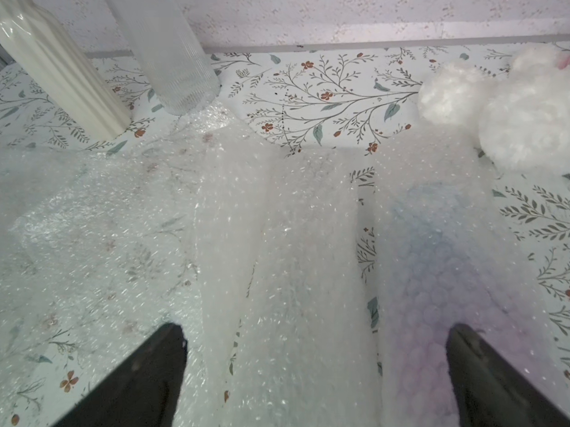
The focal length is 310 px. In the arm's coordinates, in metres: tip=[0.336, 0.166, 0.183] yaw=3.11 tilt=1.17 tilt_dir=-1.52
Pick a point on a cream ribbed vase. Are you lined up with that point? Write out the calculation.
Cream ribbed vase: pixel (31, 34)
Where the gripper would land if lowered vertically: (348, 388)
Error right in the image ≈ -0.308 m
Error up in the image ≈ 0.282 m
Image right, in the arm's axes = (cos(yaw), sin(yaw)) = (cos(3.11), sin(3.11)) = (-1.000, 0.032)
Image up, in the arm's axes = (-sin(yaw), cos(yaw)) = (-0.032, -1.000)
Move = error right × image right + error up × image up = -0.308 × (-1.000, 0.032) + 0.282 × (-0.032, -1.000) = (0.299, -0.292) m
New position = tip + move = (0.336, 0.166) + (0.299, -0.292) = (0.635, -0.126) m
Distance to move = √(0.299² + (-0.292)²) = 0.418 m
Lined up (within 0.02 m)? 0.418 ≥ 0.02, so no
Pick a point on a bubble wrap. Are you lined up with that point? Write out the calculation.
Bubble wrap: pixel (454, 273)
Where the gripper would land if lowered vertically: (348, 388)
Error right in the image ≈ 0.066 m
Error up in the image ≈ 0.050 m
Image right, in the arm's axes = (cos(yaw), sin(yaw)) = (cos(3.11), sin(3.11)) = (-1.000, 0.032)
Image up, in the arm's axes = (-sin(yaw), cos(yaw)) = (-0.032, -1.000)
Move = error right × image right + error up × image up = 0.066 × (-1.000, 0.032) + 0.050 × (-0.032, -1.000) = (-0.068, -0.048) m
New position = tip + move = (0.336, 0.166) + (-0.068, -0.048) = (0.268, 0.118) m
Distance to move = √((-0.068)² + (-0.048)²) = 0.083 m
Lined up (within 0.02 m)? 0.083 ≥ 0.02, so no
